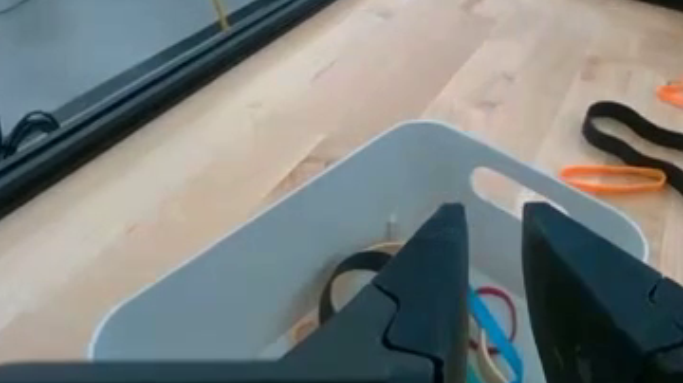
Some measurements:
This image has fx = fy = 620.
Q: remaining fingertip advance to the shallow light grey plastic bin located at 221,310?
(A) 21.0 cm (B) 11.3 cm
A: B
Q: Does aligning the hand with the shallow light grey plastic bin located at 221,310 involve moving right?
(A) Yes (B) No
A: B
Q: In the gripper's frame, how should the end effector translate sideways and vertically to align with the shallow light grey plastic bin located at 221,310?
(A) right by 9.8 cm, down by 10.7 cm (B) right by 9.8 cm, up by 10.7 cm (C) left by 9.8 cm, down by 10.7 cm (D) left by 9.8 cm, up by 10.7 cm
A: C
